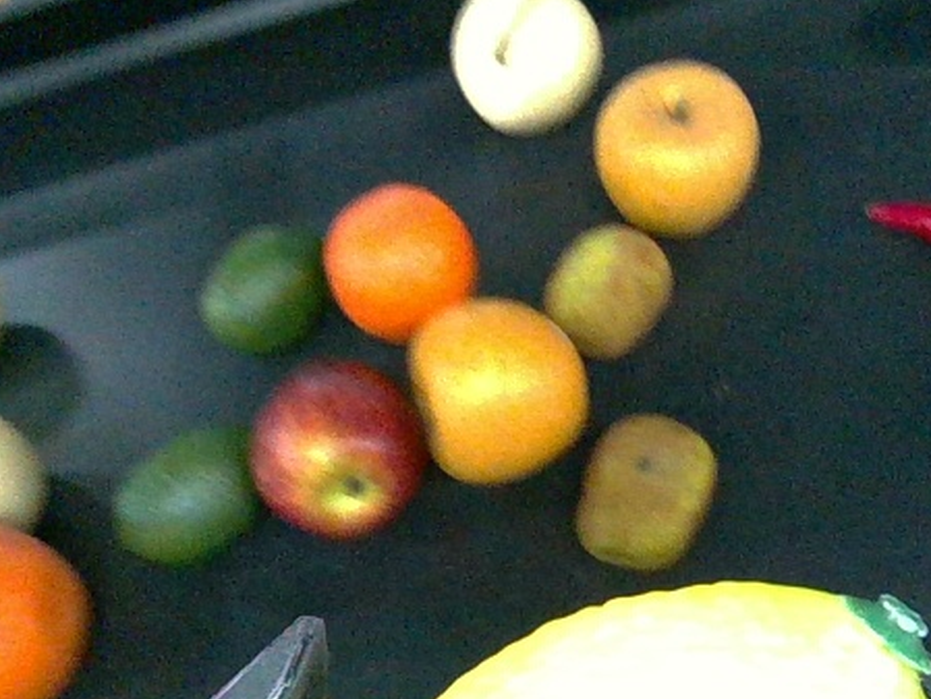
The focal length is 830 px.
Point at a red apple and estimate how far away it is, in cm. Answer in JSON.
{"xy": [339, 455], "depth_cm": 36.1}
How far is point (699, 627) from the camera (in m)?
0.08
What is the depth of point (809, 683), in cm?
7.5
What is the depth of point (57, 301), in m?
0.54
